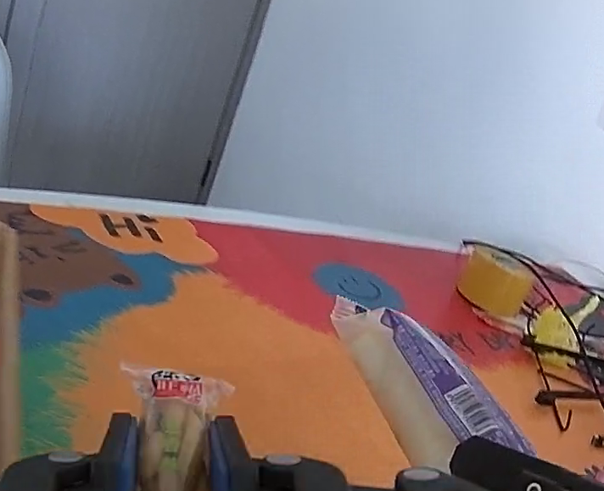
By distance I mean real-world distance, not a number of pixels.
Between pixel [450, 305] and pixel [376, 99], how far is it? Round it.
approximately 97 cm

Determine whether pixel [156, 331] is positioned at a distance of less than 30 cm from the camera. Reply YES or NO.
NO

What distance separates pixel [450, 305] from the camera? Round it.
approximately 65 cm

I'd like the distance from the camera to pixel [321, 404]. Round it.
approximately 42 cm

Which is nearest the camera out of pixel [376, 99] and pixel [485, 15]?
pixel [485, 15]

